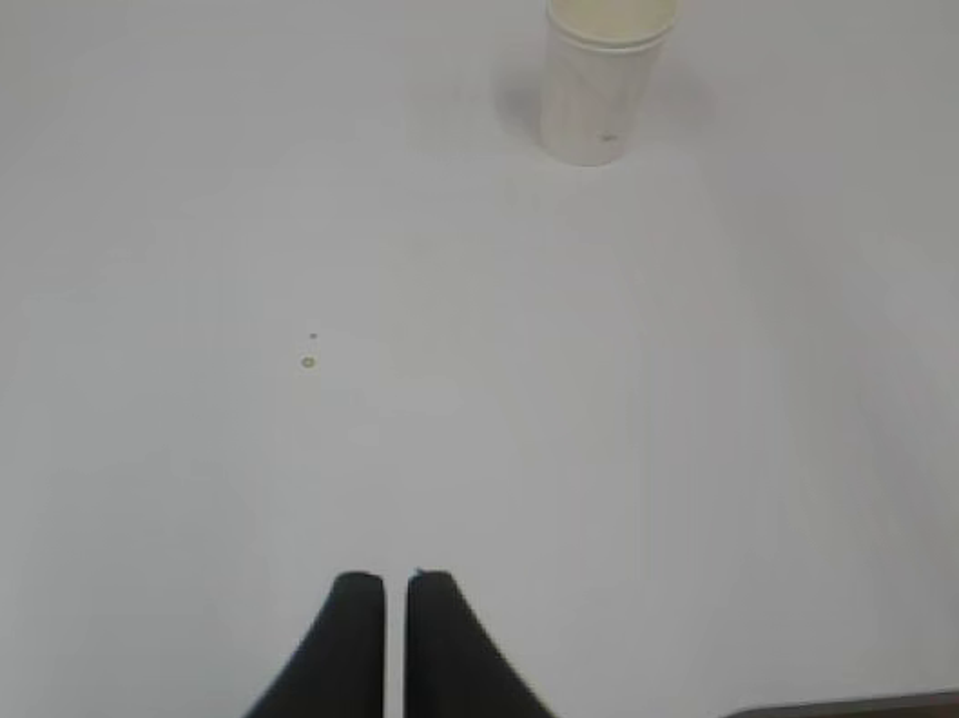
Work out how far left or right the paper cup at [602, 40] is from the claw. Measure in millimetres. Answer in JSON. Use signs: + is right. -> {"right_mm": 113}
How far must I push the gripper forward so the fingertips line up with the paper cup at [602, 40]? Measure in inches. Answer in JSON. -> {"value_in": 16.2}
